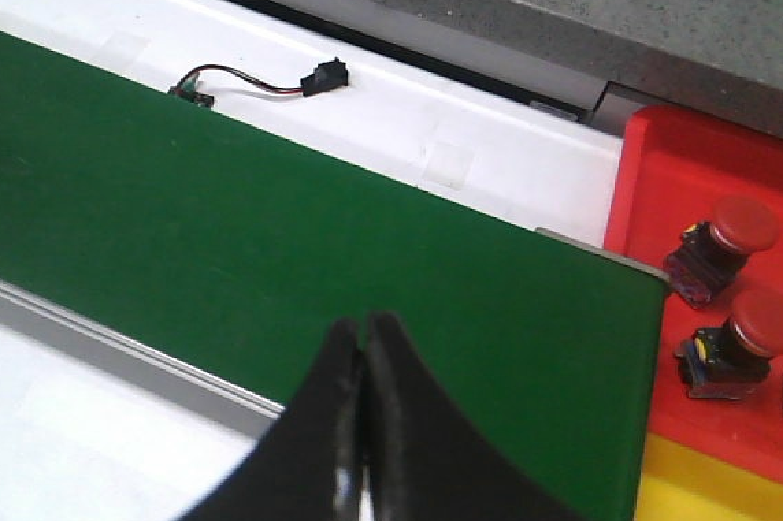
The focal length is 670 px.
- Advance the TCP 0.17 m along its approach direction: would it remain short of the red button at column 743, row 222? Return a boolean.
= true
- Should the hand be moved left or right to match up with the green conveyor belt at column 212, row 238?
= left
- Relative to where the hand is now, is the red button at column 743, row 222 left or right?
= right
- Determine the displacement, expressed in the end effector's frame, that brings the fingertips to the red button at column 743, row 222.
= right 0.218 m / down 0.087 m / forward 0.265 m
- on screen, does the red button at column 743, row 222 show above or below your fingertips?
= above
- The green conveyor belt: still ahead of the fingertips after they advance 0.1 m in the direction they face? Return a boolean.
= true
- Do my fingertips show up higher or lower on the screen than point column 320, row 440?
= higher
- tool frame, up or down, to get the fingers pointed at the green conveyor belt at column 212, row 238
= down
